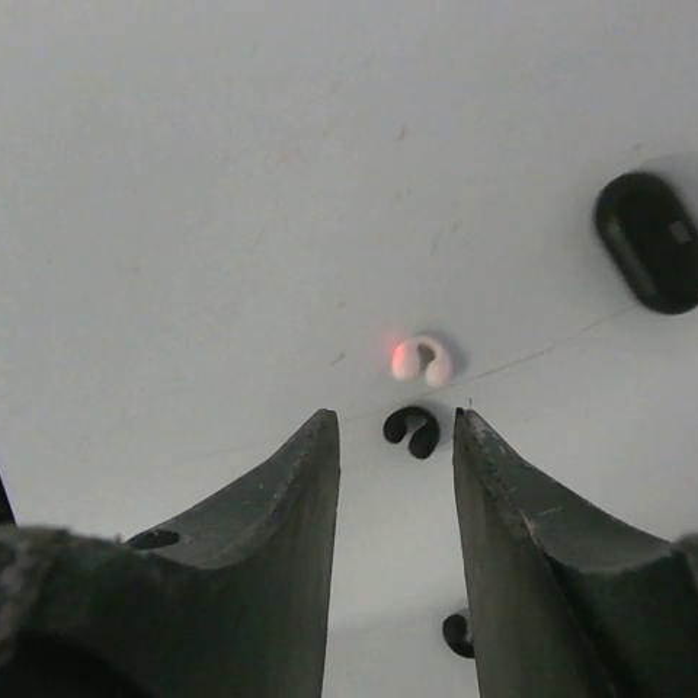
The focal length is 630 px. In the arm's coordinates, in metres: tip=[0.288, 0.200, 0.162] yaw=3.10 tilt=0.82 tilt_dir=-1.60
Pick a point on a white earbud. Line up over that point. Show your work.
White earbud: at (407, 364)
Spot straight below the gripper: (402, 367)
Error right in the picture ≈ 0.003 m
Error up in the picture ≈ 0.001 m
Picture right, in the arm's axes = (cos(yaw), sin(yaw)) = (cos(3.10), sin(3.10)) = (-0.999, 0.042)
Picture up, in the arm's axes = (-sin(yaw), cos(yaw)) = (-0.042, -0.999)
Move = error right × picture right + error up × picture up = 0.003 × (-0.999, 0.042) + 0.001 × (-0.042, -0.999) = (-0.003, -0.001) m
Target = tip + move = (0.288, 0.200) + (-0.003, -0.001) = (0.285, 0.199) m
Distance to move = √((-0.003)² + (-0.001)²) = 0.003 m
Already lined up (within 0.02 m)? 0.003 < 0.02, so yes
